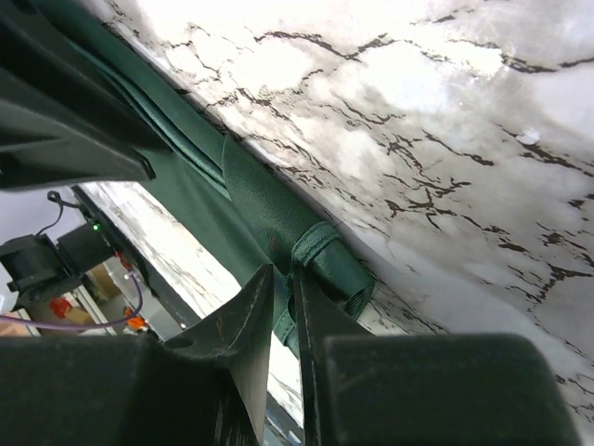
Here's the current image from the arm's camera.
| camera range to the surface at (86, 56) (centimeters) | 17.7 |
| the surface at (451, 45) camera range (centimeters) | 6.9 |
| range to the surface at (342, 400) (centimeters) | 3.1 |
